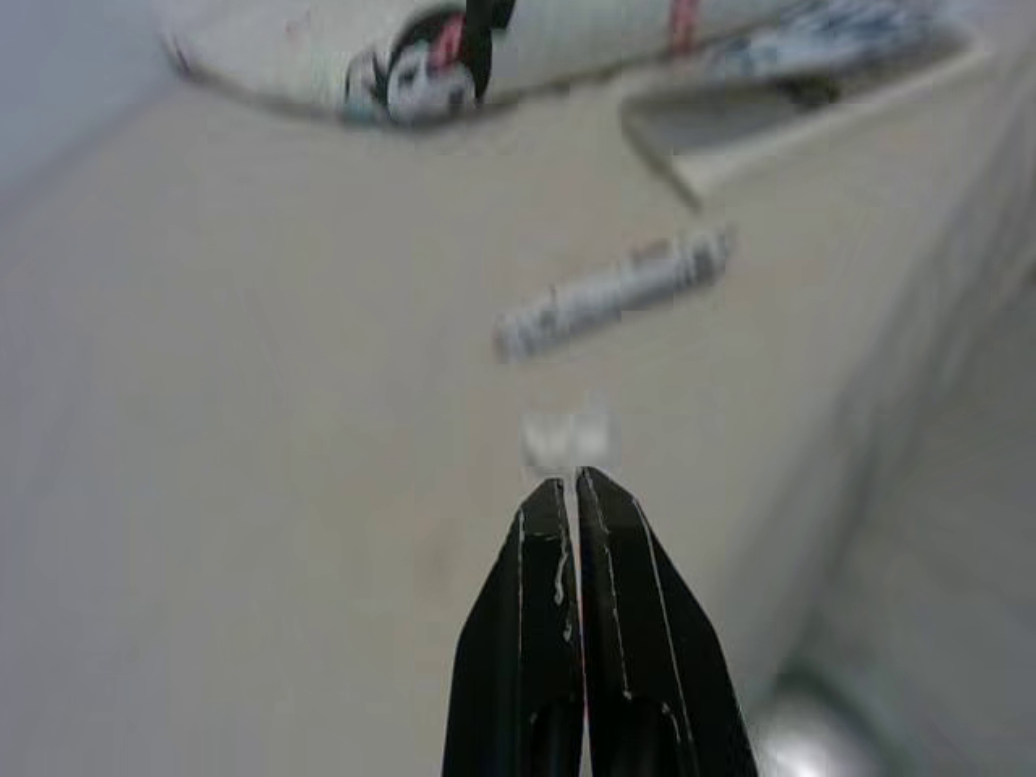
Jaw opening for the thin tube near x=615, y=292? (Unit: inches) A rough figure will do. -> Approximately 1 in
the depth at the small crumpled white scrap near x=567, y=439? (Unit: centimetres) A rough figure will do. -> Approximately 34 cm
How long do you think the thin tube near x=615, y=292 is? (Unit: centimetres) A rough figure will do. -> Approximately 15 cm
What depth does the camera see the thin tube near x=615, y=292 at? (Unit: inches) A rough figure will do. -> Approximately 15 in
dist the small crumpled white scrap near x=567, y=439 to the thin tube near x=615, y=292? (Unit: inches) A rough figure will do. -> Approximately 4 in
